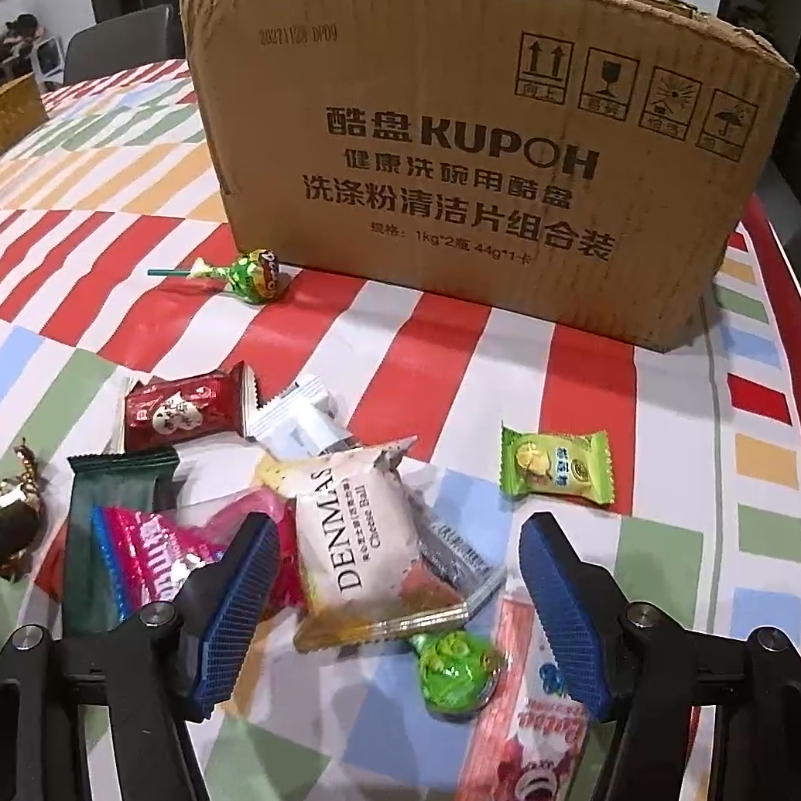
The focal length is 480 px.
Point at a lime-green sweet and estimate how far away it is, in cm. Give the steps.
Position in the image: (556, 467)
Edges: (556, 496), (560, 434)
Size in pixels = √((560 - 556)² + (496 - 434)²) = 62 px
Actual size ≈ 2.2 cm
Depth = focal length × actual size / size in pixels = 480 × 2.2 / 62 = 17.0 cm
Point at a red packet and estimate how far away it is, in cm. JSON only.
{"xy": [183, 408], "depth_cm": 16.9}
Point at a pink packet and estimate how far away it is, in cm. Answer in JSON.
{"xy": [159, 555], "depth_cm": 12.1}
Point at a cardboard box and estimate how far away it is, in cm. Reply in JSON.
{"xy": [470, 167], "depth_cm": 16.1}
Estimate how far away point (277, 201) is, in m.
0.20
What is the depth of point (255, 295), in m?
0.22
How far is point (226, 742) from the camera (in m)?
0.12
